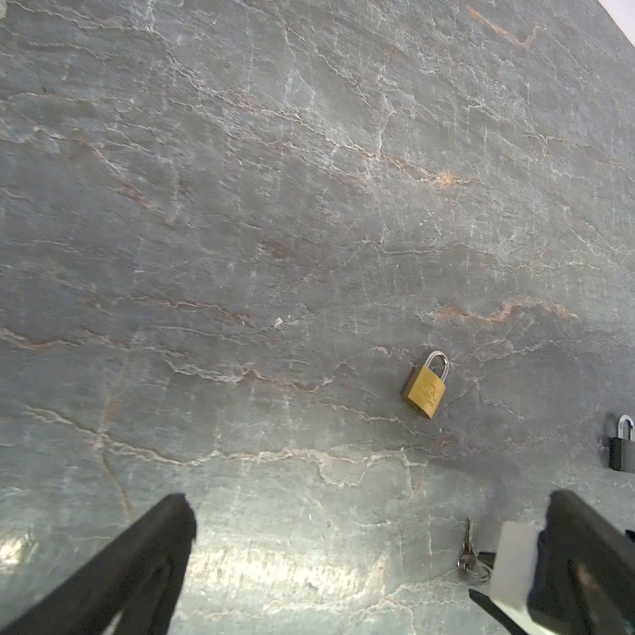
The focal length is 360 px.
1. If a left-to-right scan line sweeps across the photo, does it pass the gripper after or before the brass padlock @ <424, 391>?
Before
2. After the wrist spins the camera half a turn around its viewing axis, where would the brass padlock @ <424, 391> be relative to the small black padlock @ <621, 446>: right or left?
Right
